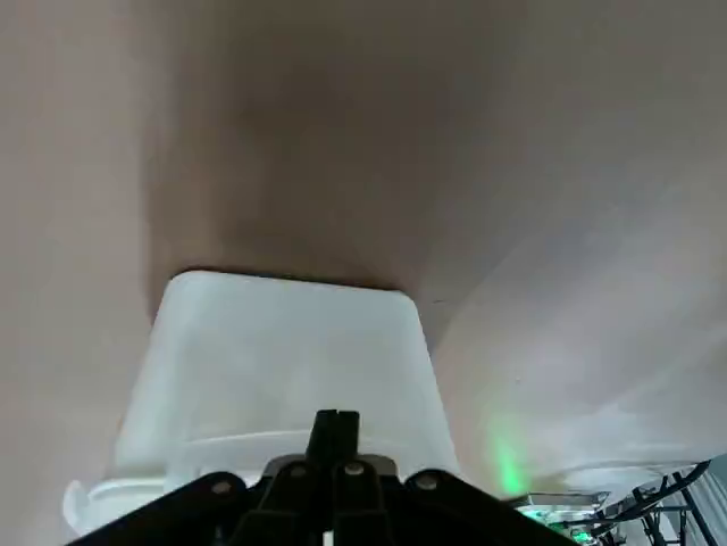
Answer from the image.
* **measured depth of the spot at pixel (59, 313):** 9.3 inches.
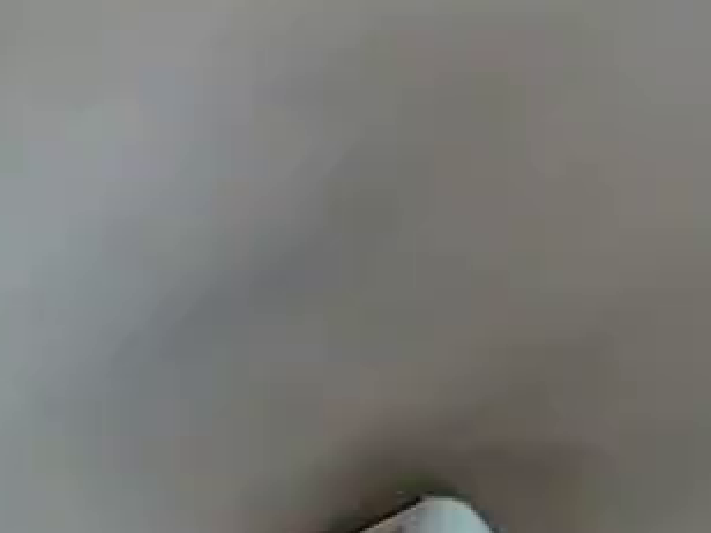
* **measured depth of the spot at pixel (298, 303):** 15.7 inches.
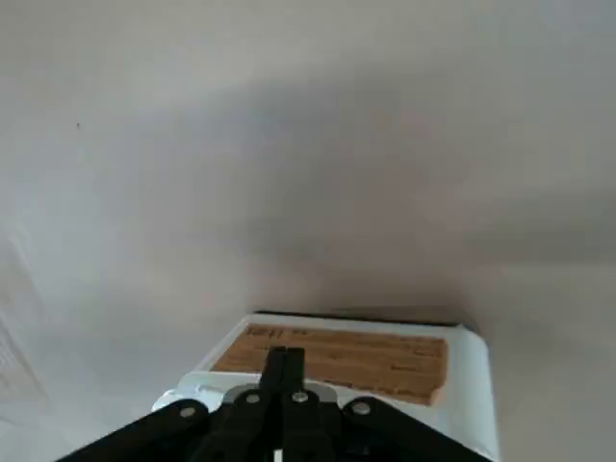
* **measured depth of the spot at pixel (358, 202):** 10.0 inches.
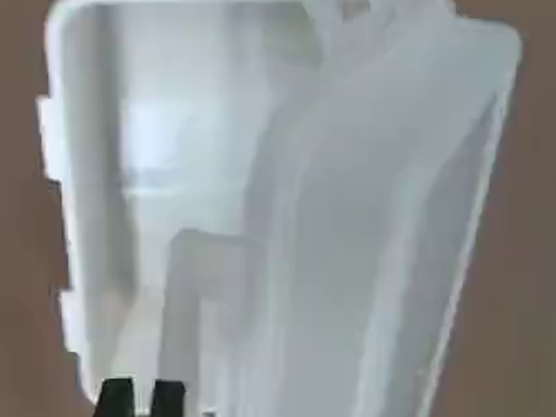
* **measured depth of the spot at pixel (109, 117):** 13.7 inches.
